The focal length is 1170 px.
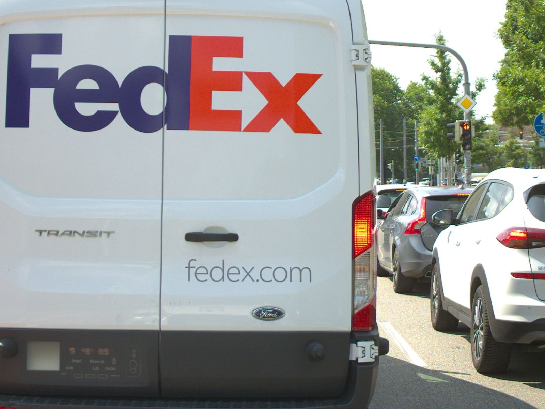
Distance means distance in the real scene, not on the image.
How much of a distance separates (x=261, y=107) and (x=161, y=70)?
0.48 m

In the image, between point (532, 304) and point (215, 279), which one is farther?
point (532, 304)

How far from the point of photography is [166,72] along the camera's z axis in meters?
5.21

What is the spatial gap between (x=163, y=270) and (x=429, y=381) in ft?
15.0

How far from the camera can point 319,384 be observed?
5.11 meters

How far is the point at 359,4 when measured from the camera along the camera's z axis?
5287 mm

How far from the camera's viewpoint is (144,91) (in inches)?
205

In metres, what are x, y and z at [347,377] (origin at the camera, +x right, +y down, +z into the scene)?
(0.33, 0.75, 5.13)

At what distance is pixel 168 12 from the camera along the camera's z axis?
5206 millimetres

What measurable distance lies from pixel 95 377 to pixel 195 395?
0.49m

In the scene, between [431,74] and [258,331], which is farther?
[431,74]

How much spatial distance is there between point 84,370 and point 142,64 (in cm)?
137

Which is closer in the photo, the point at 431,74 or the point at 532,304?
the point at 532,304

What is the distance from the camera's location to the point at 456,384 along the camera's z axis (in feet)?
29.4

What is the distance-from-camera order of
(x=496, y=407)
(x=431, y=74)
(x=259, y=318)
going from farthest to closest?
(x=431, y=74)
(x=496, y=407)
(x=259, y=318)

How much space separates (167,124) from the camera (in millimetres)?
5273

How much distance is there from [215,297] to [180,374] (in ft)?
1.20

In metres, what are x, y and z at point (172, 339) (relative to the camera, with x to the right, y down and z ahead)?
(-0.44, 0.59, 5.09)

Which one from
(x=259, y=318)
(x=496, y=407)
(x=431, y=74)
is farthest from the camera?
(x=431, y=74)

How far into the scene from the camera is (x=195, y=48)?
5230 mm

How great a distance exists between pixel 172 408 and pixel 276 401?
0.46 m

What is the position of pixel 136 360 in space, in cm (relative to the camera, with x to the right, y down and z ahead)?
(-60, 68, 514)

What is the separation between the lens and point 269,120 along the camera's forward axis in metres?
5.21
